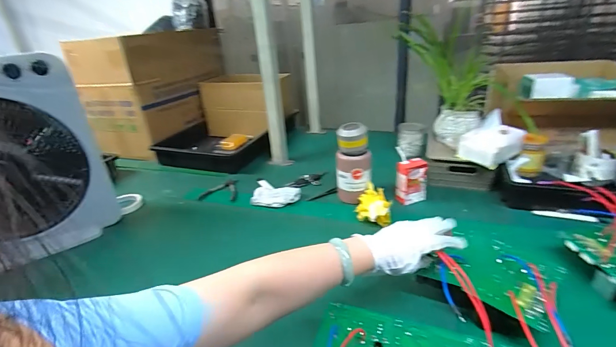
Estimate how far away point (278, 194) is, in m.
0.864
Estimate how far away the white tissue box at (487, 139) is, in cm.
82.7
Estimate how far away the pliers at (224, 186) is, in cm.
95.8
